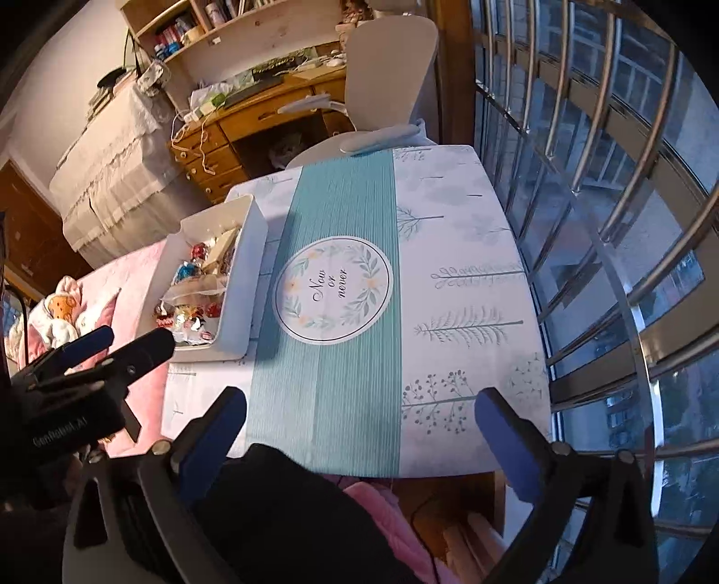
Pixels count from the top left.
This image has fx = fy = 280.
Q: How long would a straight line from the white rectangular bin located at (245, 278) to the surface at (539, 418) be? (in mm) Digits only.
A: 504
Q: Give the range difference of the surface at (240, 158) relative to the surface at (352, 106). (in mm) Digits only.
A: 335
Q: What's the distance from my viewpoint to the white rectangular bin located at (245, 278)? (in mm) Digits only.
A: 442
Q: How far does the camera sit from the surface at (539, 418)? (in mm) Digits only.
A: 291
Q: From where this photo was taken, how far away is the surface at (233, 121)? (in mm) Digits only.
A: 988
Q: Please estimate how far the surface at (240, 158) lies from the surface at (336, 222). (in mm) Digits only.
A: 1118
